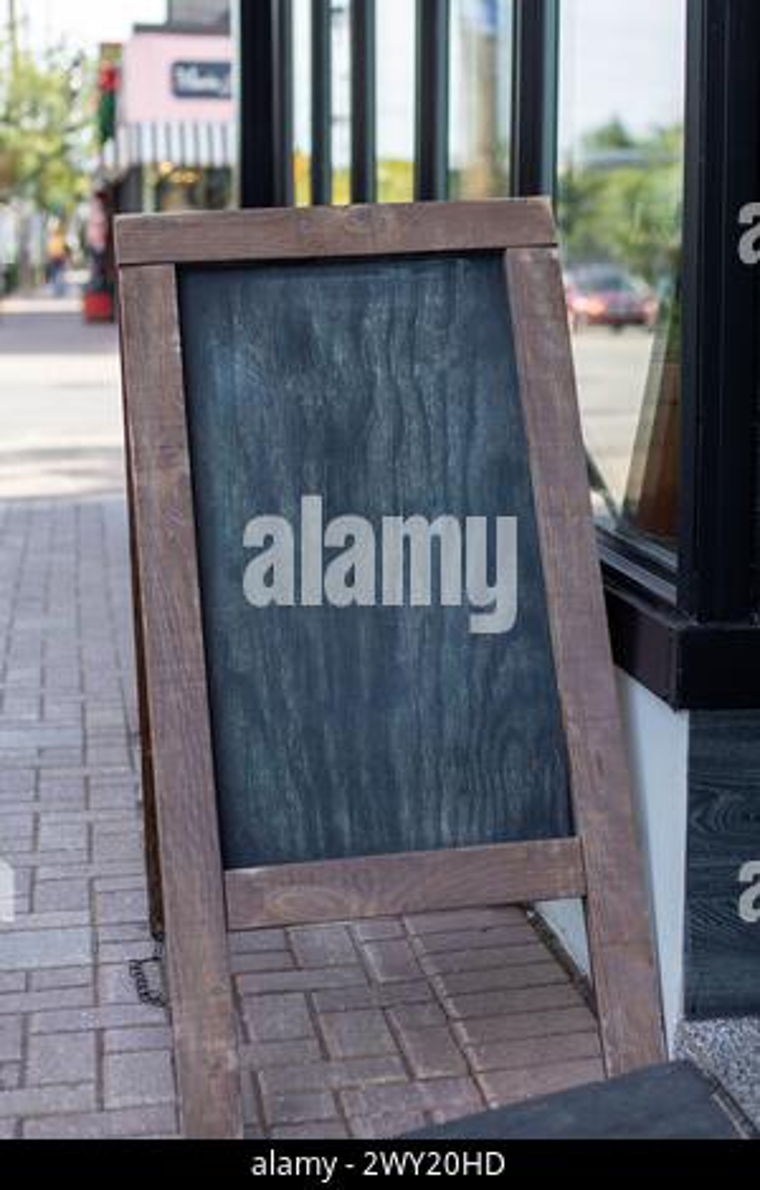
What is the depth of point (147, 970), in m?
3.98
